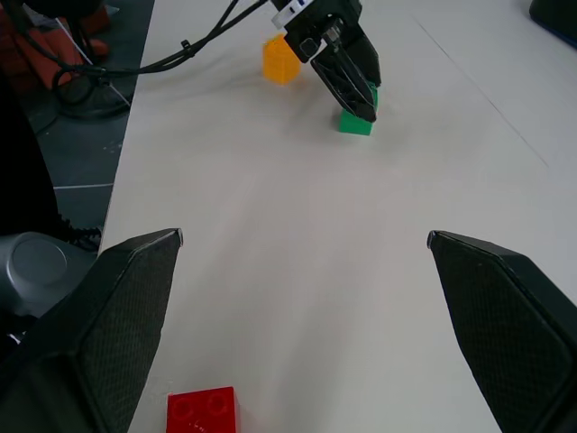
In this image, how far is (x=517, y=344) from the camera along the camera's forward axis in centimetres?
6.5

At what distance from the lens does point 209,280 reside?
0.793 ft

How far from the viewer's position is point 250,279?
24.3 cm

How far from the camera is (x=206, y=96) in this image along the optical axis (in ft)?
1.239

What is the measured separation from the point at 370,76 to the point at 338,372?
258mm

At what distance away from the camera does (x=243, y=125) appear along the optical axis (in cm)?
34.9

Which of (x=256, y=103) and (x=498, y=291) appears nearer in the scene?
(x=498, y=291)

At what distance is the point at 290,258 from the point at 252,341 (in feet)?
0.213

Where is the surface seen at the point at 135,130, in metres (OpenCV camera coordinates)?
(-0.146, -0.085, 0.349)

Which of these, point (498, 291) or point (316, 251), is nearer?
point (498, 291)

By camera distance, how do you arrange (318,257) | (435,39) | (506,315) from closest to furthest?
(506,315) → (318,257) → (435,39)

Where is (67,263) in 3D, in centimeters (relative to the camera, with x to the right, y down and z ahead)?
(-24.3, 5.3, 39.6)

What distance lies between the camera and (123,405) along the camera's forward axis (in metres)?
0.066

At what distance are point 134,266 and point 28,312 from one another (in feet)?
1.259

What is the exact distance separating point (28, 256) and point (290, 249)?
0.973 ft

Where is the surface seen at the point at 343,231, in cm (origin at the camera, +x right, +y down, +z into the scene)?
(4.6, 1.1, 27.0)

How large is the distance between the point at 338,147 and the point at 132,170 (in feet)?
0.615

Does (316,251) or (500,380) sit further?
(316,251)

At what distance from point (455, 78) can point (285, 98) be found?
214 mm

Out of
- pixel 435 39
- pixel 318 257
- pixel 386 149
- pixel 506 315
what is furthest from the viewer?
pixel 435 39

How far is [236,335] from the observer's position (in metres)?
0.217

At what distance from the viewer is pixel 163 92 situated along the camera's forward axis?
383 millimetres

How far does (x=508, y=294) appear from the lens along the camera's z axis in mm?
67
